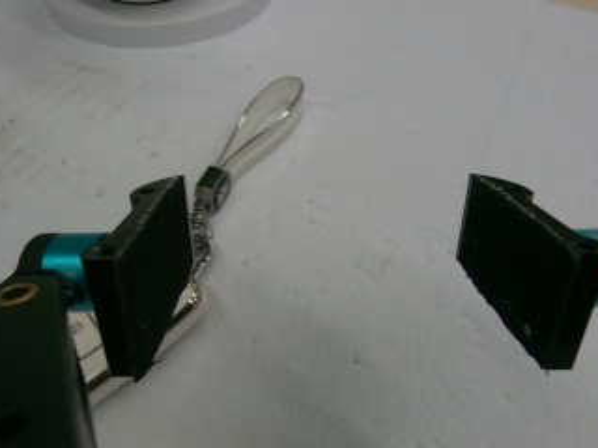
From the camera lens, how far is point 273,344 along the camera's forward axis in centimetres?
14.9

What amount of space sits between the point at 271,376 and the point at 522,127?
187 millimetres

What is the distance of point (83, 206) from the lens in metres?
0.18

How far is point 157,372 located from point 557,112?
244mm

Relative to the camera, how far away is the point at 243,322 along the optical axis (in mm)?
154

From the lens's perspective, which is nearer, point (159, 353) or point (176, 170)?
point (159, 353)

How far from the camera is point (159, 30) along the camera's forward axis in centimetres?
25.4

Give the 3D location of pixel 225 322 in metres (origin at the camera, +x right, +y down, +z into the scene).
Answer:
(-0.028, 0.037, 0.154)

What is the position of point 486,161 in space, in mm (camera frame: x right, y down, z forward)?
(95, -32, 207)

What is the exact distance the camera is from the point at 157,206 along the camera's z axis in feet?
0.30

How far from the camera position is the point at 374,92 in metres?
0.24

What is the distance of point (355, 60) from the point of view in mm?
255

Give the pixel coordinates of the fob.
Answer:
(182, 316)

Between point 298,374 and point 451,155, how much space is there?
0.13m

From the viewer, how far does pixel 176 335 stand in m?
0.14

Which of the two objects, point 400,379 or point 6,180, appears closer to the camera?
point 400,379

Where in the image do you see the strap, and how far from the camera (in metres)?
(262, 116), 0.202 metres

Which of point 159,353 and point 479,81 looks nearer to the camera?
point 159,353

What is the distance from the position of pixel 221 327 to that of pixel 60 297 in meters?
0.09
